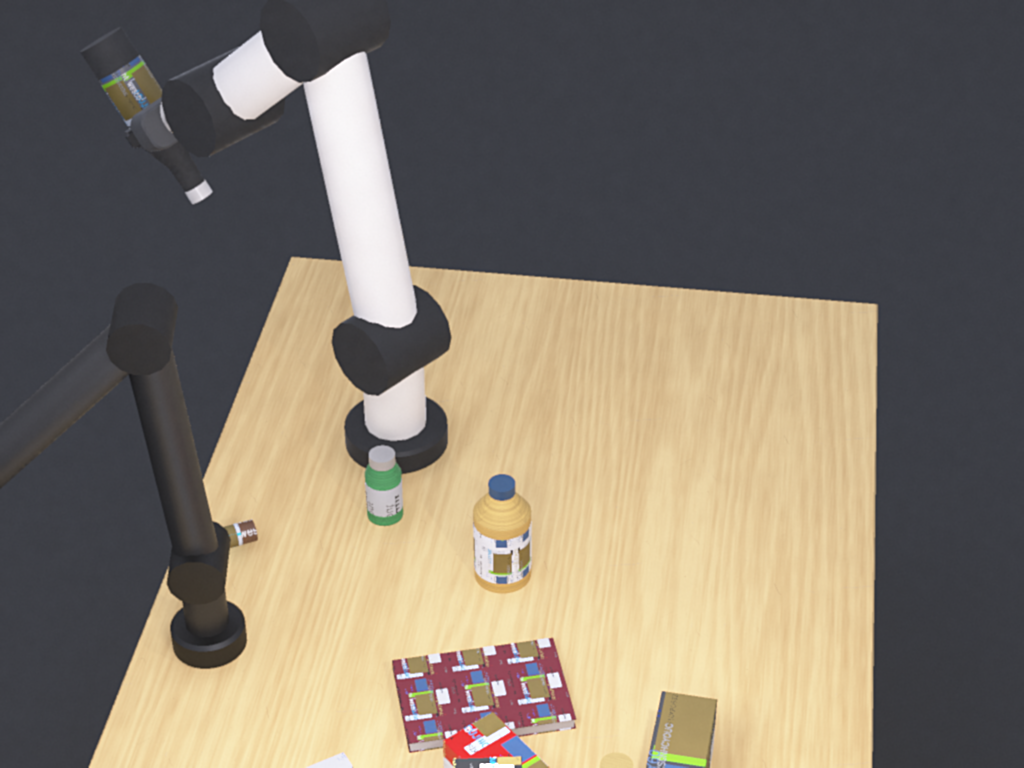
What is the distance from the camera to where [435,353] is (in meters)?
2.421

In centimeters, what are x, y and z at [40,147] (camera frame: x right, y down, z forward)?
(-96.0, -48.1, 419.9)

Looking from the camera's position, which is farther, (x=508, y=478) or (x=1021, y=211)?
(x=1021, y=211)

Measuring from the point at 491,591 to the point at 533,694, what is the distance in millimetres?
176

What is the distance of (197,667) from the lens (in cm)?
222.3

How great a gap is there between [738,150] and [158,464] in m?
2.328

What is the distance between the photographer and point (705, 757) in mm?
2026

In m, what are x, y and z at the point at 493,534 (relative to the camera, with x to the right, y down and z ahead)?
(-0.020, 0.165, 2.263)

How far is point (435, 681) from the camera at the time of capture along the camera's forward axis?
2193 millimetres

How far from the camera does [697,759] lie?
79.67 inches

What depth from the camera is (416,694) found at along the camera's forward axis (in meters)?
2.178

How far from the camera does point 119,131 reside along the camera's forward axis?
13.930 ft

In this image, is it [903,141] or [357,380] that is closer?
[357,380]

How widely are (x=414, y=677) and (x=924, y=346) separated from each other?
5.685 ft

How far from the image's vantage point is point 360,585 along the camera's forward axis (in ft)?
7.639

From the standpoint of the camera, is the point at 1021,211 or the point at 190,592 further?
the point at 1021,211

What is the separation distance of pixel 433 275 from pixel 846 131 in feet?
5.516

